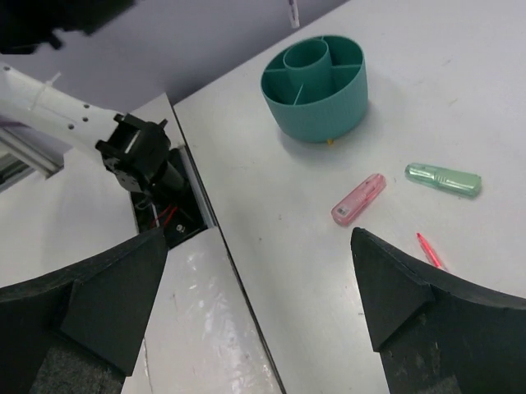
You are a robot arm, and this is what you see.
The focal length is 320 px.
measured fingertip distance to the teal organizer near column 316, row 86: 34.1 centimeters.
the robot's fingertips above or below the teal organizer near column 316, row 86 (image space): Below.
